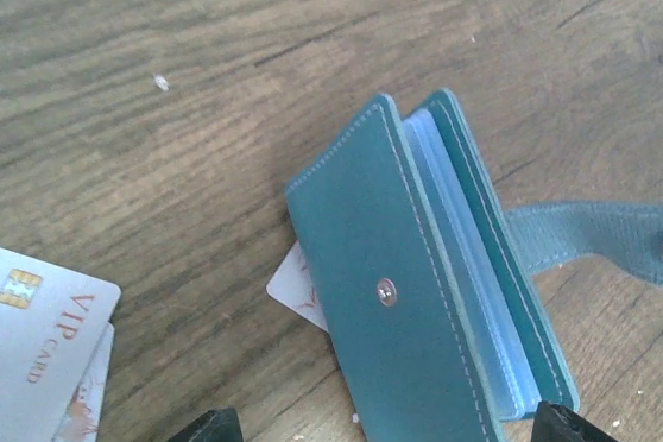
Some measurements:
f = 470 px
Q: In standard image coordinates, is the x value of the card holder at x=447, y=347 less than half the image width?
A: no
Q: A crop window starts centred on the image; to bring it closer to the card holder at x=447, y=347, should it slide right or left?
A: right
